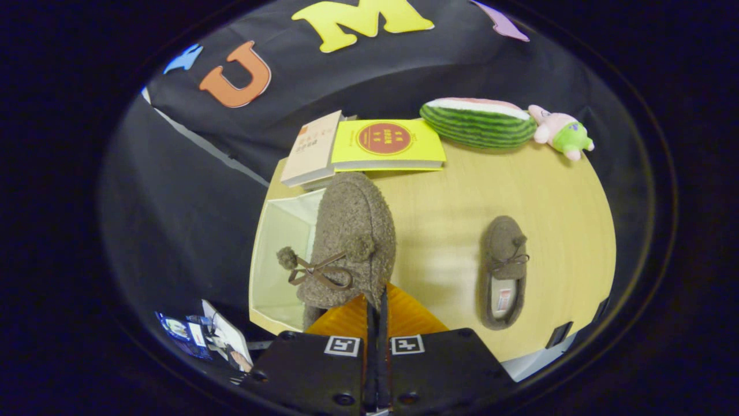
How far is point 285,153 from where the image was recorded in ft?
2.588

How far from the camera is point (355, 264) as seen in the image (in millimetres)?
122

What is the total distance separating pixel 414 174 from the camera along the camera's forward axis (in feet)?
1.483

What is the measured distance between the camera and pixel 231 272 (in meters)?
0.733

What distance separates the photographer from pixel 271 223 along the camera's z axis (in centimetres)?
36.3

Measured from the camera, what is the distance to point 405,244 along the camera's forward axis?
38.6 centimetres

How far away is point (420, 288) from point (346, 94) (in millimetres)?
679

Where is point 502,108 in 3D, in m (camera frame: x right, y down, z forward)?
(0.269, -0.247, 0.261)

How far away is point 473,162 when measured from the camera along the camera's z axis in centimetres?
39.8

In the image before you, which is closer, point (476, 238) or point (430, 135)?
point (476, 238)

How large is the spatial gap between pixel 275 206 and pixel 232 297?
840mm

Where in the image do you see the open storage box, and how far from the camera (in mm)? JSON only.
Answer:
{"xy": [272, 262], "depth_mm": 345}

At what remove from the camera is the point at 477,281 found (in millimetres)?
279

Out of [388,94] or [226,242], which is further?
[226,242]

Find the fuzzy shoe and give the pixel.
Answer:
(351, 243)

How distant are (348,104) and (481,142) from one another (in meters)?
0.468

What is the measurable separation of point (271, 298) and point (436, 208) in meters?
0.435

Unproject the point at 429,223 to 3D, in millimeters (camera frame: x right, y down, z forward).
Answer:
(117, 31, 384)

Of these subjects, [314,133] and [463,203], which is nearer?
[463,203]
